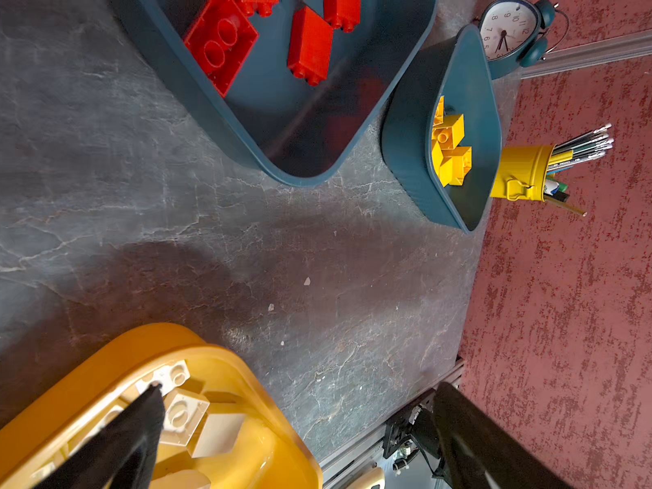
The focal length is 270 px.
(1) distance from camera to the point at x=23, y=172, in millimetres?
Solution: approx. 121 millimetres
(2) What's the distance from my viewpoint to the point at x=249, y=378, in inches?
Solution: approx. 6.6 inches
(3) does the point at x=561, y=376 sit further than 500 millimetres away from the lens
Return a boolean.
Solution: true
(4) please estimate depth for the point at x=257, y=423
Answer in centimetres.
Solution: approx. 25.8 centimetres
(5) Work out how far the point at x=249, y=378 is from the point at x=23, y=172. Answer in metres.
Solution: approx. 0.158 metres
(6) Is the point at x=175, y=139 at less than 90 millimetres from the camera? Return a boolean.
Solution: false
